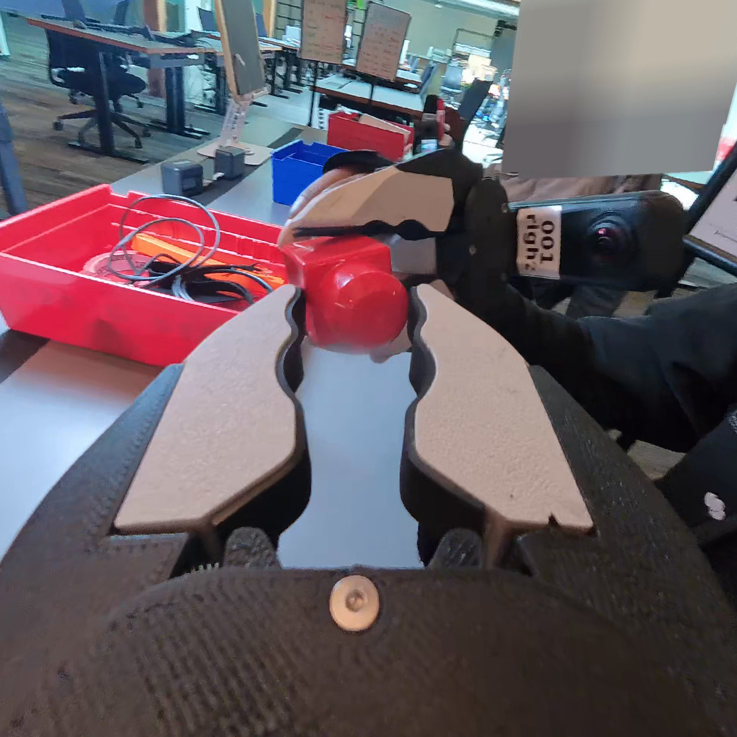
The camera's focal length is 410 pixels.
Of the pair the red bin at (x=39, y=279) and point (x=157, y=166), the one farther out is point (x=157, y=166).
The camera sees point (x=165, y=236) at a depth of 54.5 centimetres.
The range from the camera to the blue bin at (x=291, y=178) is 81.0 centimetres.
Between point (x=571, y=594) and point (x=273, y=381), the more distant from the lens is point (x=273, y=381).
